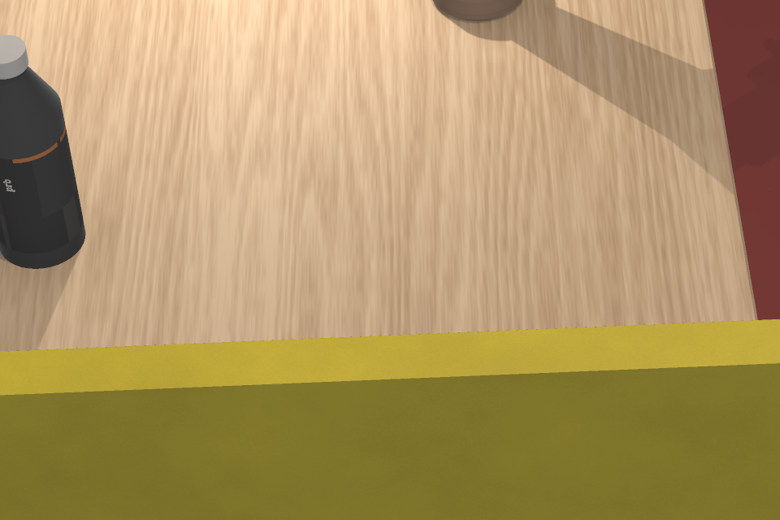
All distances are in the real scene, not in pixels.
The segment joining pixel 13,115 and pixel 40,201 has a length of 0.07 m.
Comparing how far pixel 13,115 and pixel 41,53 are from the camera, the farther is pixel 41,53.
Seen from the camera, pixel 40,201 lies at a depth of 1.64 m.
